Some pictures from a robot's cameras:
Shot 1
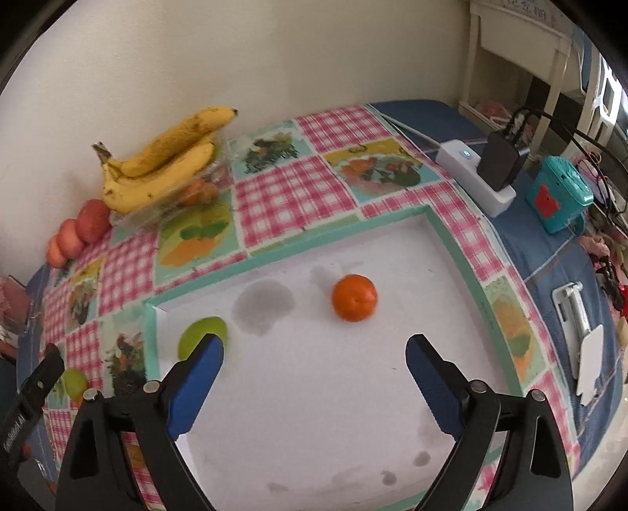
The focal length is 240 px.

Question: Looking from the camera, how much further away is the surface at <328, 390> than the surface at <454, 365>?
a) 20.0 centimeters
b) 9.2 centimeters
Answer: b) 9.2 centimeters

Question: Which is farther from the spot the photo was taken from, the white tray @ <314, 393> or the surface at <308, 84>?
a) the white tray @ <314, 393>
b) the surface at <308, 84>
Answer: b) the surface at <308, 84>

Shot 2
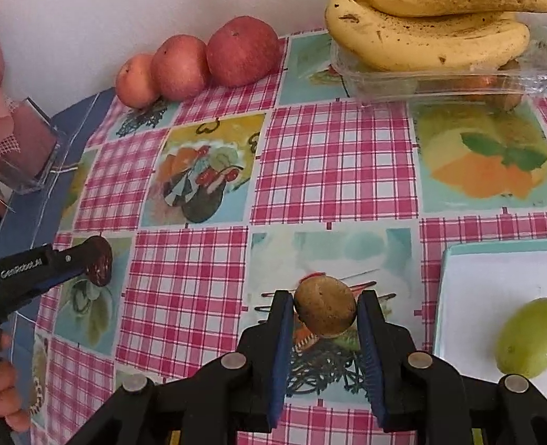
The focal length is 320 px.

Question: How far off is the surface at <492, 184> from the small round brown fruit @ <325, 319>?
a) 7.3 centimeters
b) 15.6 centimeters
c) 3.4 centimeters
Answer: b) 15.6 centimeters

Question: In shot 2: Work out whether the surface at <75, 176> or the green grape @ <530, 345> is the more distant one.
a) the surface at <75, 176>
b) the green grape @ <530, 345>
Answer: a) the surface at <75, 176>

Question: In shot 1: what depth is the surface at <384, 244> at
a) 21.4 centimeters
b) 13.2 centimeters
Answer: a) 21.4 centimeters

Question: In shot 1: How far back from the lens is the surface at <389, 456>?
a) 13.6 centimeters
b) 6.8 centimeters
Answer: a) 13.6 centimeters

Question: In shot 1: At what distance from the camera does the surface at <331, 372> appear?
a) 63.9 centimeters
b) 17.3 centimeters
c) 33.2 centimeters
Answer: b) 17.3 centimeters

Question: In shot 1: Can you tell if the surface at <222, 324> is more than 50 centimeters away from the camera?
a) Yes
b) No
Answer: b) No

